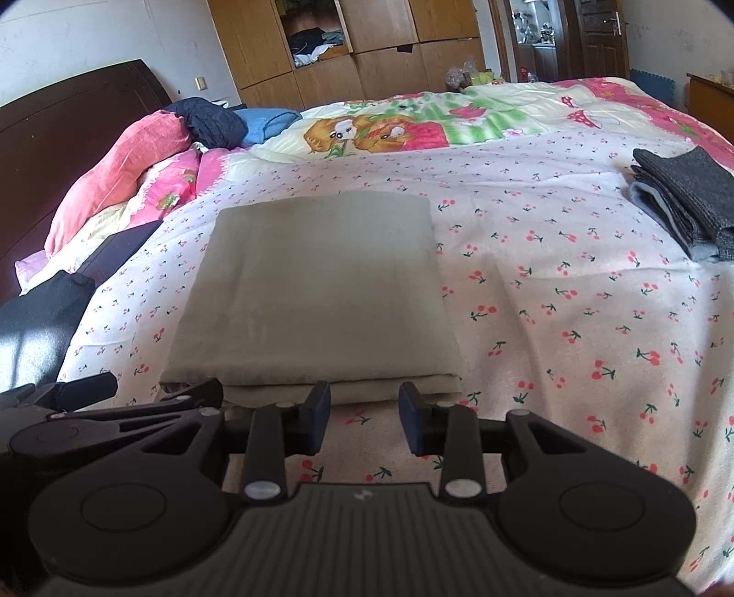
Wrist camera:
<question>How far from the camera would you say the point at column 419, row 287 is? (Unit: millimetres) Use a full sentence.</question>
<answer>The camera sees the point at column 419, row 287 at a depth of 224 millimetres.</answer>
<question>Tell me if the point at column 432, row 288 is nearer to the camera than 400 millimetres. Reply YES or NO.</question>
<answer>YES</answer>
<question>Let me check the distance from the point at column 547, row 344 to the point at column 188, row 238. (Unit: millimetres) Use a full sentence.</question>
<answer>The point at column 547, row 344 and the point at column 188, row 238 sit about 472 millimetres from each other.</answer>
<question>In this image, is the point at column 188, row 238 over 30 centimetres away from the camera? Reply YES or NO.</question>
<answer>YES</answer>
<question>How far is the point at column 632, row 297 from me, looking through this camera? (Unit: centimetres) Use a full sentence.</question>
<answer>The point at column 632, row 297 has a depth from the camera of 20 centimetres.</answer>
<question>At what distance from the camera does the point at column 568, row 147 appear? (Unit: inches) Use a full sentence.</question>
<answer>Looking through the camera, the point at column 568, row 147 is about 17 inches away.</answer>
